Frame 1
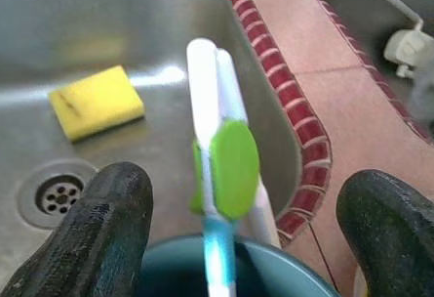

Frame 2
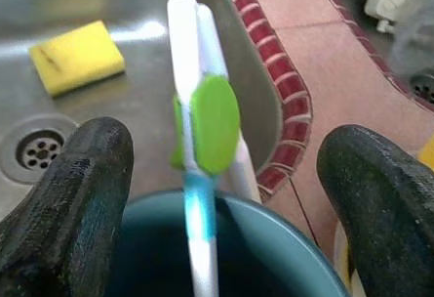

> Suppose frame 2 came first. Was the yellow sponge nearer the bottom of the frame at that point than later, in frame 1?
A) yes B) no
B
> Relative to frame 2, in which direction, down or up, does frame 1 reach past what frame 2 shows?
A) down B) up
B
